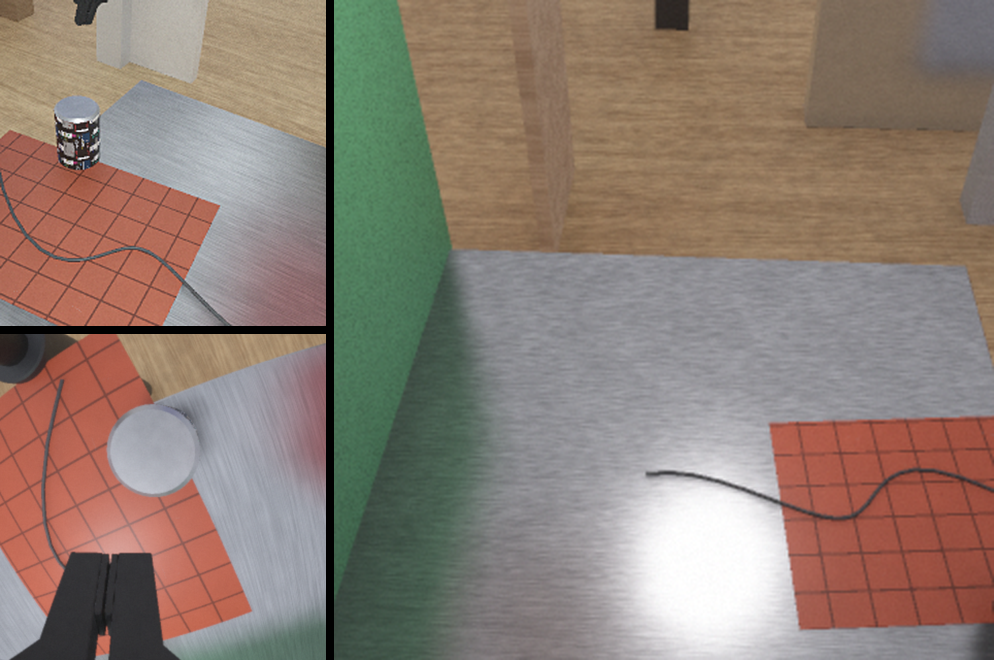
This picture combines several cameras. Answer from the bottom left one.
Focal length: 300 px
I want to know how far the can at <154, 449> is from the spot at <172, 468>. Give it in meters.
0.020 meters
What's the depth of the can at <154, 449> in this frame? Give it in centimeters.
22.5 centimeters
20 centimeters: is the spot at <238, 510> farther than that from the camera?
yep
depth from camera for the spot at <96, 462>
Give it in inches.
13.6 inches
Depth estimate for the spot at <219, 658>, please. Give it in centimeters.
41.9 centimeters
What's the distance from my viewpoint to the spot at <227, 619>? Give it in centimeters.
39.2 centimeters
